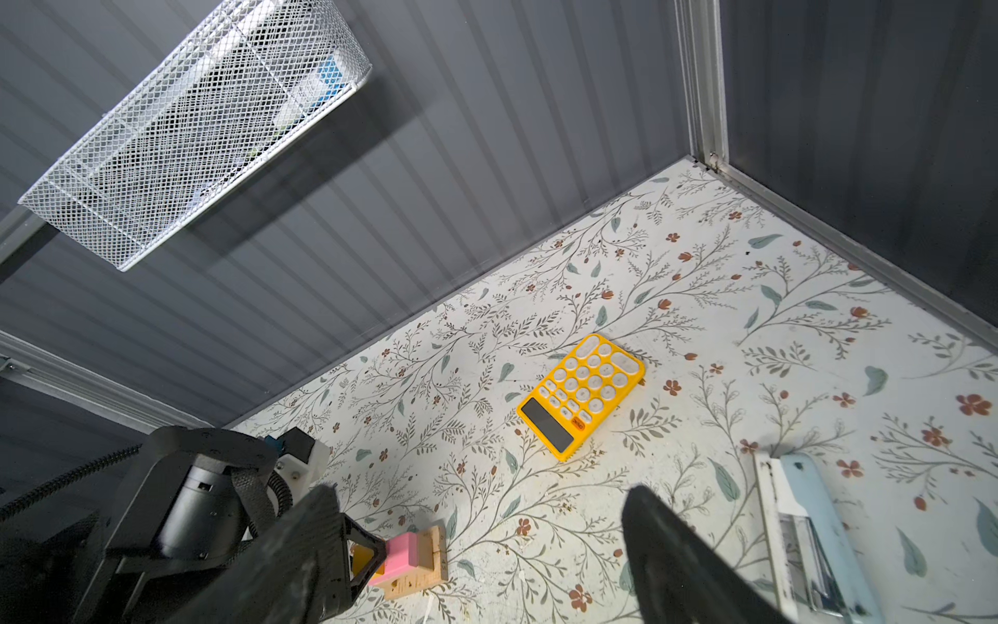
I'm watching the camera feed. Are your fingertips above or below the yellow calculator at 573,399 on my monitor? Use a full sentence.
The fingertips appear below the yellow calculator at 573,399 in the camera image.

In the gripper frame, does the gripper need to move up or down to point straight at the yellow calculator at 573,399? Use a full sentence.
For pointing at the yellow calculator at 573,399, the required vertical shift in the tool frame is down.

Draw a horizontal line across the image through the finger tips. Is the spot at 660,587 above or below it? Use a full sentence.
The spot at 660,587 appears below the finger tips in the image.

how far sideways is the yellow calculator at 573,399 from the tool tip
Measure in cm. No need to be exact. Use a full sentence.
With respect to the gripper tips, the lateral displacement of the yellow calculator at 573,399 is 11 cm right.

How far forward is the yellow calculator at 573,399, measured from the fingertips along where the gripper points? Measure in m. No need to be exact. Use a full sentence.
For the fingertips to be even with the yellow calculator at 573,399, the arm must advance 0.25 m.

